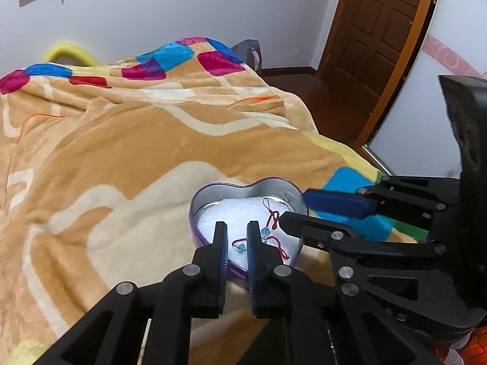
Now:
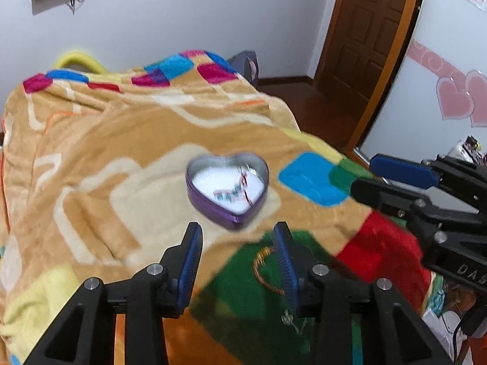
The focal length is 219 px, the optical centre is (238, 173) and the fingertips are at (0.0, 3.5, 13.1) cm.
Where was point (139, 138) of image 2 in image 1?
[123, 153]
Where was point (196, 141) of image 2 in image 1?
[200, 157]
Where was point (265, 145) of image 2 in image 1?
[291, 160]
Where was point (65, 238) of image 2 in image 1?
[38, 300]
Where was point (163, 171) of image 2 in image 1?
[155, 203]
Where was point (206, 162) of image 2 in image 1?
[217, 191]
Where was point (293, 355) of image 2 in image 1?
out of view
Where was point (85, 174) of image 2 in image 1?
[55, 207]
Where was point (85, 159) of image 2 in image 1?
[55, 185]
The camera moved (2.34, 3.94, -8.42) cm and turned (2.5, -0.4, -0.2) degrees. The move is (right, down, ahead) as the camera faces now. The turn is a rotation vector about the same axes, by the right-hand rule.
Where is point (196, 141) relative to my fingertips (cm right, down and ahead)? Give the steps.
In image 1: (200, 157)
Lens distortion: small
Corrected for the turn = (200, 157) rotated by (-2.5, 0.4, 0.2) degrees = (202, 166)
Shift in y = 166 - 141 = 25 px
Pixels from centre = 166 - 173 = -7 px
Depth = (focal length * move down - pixels from centre * move ahead) / shift = (219 * 3.94 - (-7) * (-8.42)) / 25 = (862.86 - 58.94) / 25 = 803.92 / 25 = 32.2 cm
Right of the camera ~ -6.3 cm
Down from the camera ~ -4.8 cm
Offset = (right, down, depth) - fingertips = (-6.3, -4.8, 32.2) - (0.0, 3.5, 13.1) = (-6.3, -8.3, 19.1) cm
Between the fingers? no
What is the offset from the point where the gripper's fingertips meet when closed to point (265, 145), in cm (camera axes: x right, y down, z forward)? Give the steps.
In image 1: (291, 160)
Lens distortion: small
Corrected for the turn = (291, 160) rotated by (-2.5, 0.4, 0.2) degrees = (293, 170)
Shift in x = 293 - 265 = 28 px
Pixels from centre = 293 - 238 = 55 px
Depth = (focal length * move right - pixels from centre * move ahead) / shift = (219 * 2.34 - 55 * (-8.42)) / 28 = (512.46 - (-463.1)) / 28 = 975.56 / 28 = 34.8 cm
Right of the camera ~ 4.3 cm
Down from the camera ~ -4.6 cm
Offset = (right, down, depth) - fingertips = (4.3, -4.6, 34.8) - (0.0, 3.5, 13.1) = (4.3, -8.1, 21.7) cm
Between the fingers? no
